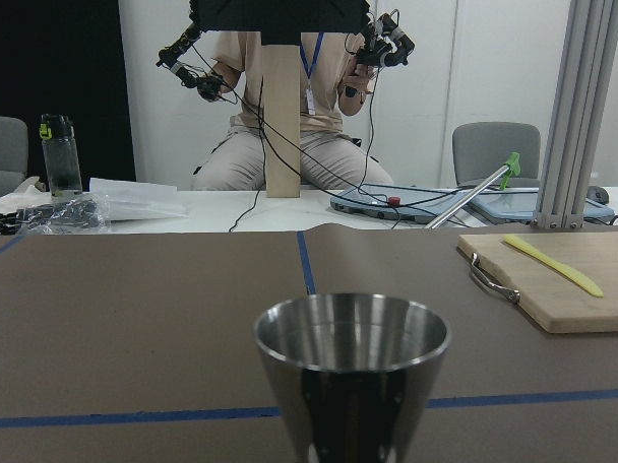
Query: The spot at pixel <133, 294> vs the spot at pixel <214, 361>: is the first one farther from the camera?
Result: yes
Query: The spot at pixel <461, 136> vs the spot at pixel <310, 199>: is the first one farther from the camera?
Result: yes
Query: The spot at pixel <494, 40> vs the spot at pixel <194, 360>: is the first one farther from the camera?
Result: yes
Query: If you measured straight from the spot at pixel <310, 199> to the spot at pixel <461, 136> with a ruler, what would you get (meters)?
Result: about 1.04 m
